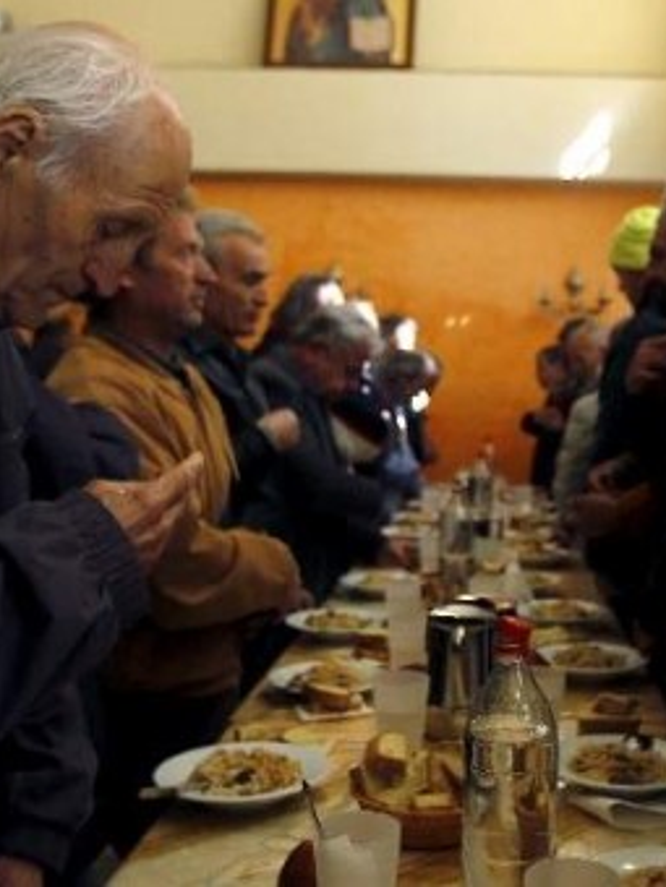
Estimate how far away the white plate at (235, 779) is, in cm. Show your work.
Edges: (152, 775), (326, 775)
Actual size: about 24.4 cm
Apparent size = 326 - 152 = 174 px
Focal length: about 1240 px
Distance from the camera = focal length * actual size / apparent size = 1240 * 24.4 / 174 = 173.9 cm
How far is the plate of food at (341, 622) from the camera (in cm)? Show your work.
Edges: (285, 622), (386, 626)
Actual size: about 23.0 cm
Apparent size = sqrt((386 - 285)^2 + (626 - 622)^2) = 101 px
Distance from the camera = focal length * actual size / apparent size = 1240 * 23.0 / 101 = 282.4 cm
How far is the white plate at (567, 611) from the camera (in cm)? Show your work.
Edges: (518, 611), (609, 611)
Actual size: about 22.4 cm
Apparent size = 609 - 518 = 91 px
Distance from the camera = focal length * actual size / apparent size = 1240 * 22.4 / 91 = 305.2 cm
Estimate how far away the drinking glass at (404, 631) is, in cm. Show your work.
Edges: (407, 596), (407, 666)
Actual size: about 12.9 cm
Apparent size = 666 - 596 = 70 px
Distance from the camera = focal length * actual size / apparent size = 1240 * 12.9 / 70 = 228.5 cm
